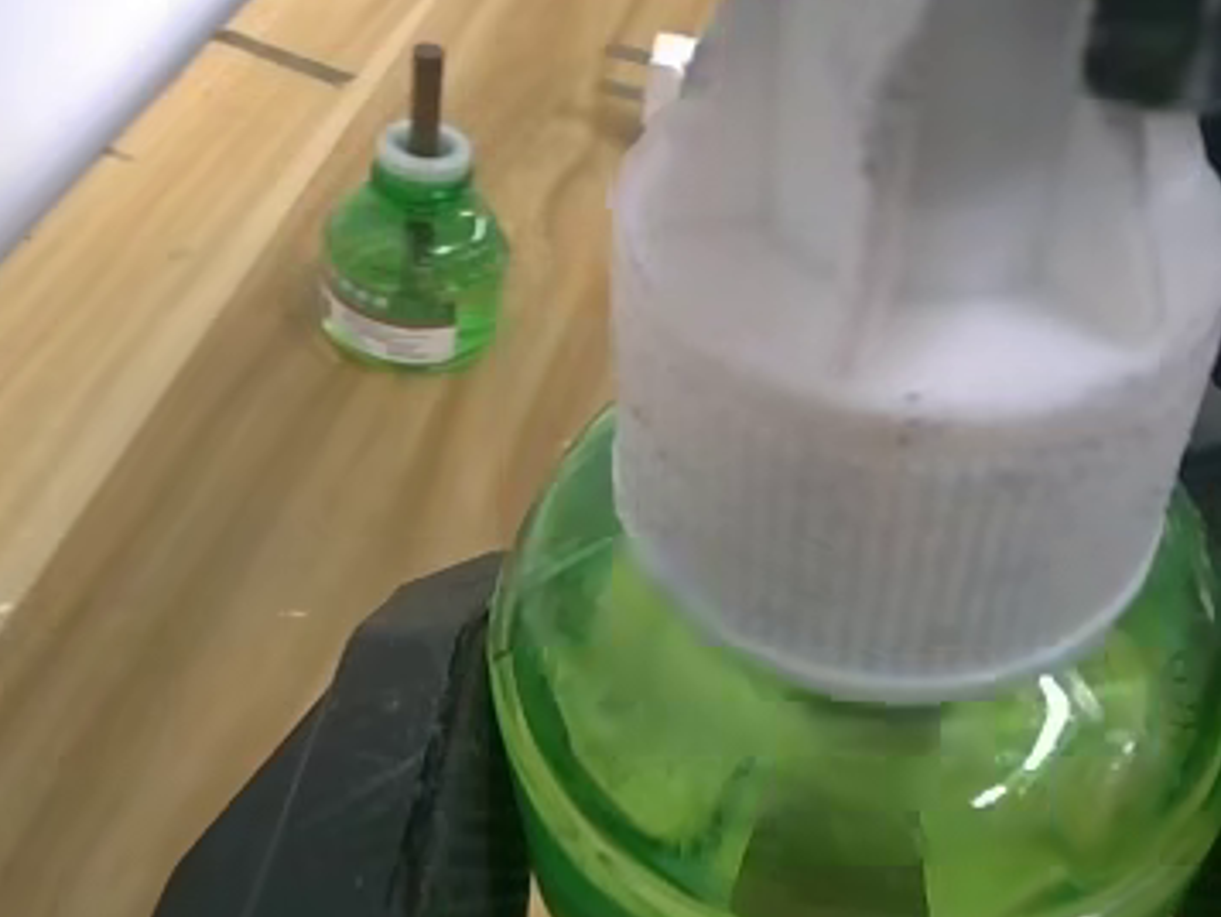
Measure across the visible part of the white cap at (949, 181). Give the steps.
Actual size ≈ 2.6 cm
Edge pixels: (620, 181), (1215, 181)
Apparent size = 1215 − 620 = 595 px
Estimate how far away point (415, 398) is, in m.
0.30
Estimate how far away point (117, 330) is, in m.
0.30
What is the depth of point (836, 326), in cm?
5.4
